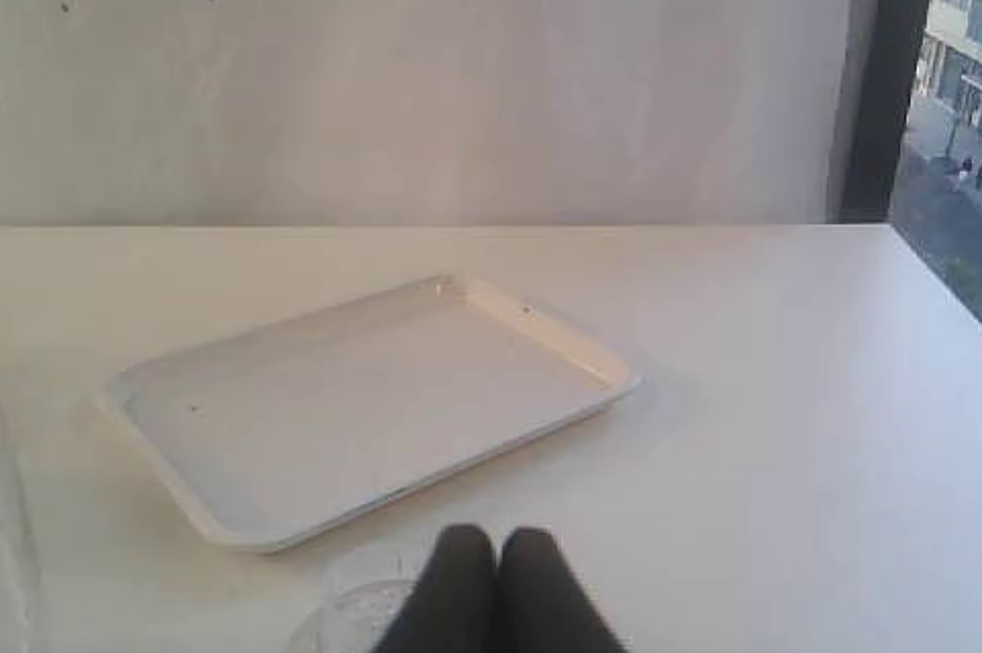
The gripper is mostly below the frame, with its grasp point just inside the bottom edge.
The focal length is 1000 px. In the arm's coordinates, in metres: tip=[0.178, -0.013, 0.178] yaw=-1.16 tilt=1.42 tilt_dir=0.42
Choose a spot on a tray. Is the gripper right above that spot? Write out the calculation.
Tray: pixel (303, 423)
Going straight down, the gripper lands: below the picture
Gap right in the picture ≈ -0.095 m
Gap up in the picture ≈ 0.337 m
Picture right, in the arm's axes = (cos(yaw), sin(yaw)) = (cos(-1.16), sin(-1.16)) = (0.399, -0.917)
Picture up, in the arm's axes = (-sin(yaw), cos(yaw)) = (0.917, 0.399)
Move = gap right * picture right + gap up * picture up = -0.095 * (0.399, -0.917) + 0.337 * (0.917, 0.399) = (0.271, 0.222) m
New position = tip + move = (0.178, -0.013) + (0.271, 0.222) = (0.449, 0.209) m
Length of the move = sqrt(0.271^2 + 0.222^2) = 0.350 m
Lined up (within 0.02 m)? 0.350 >= 0.02, so no
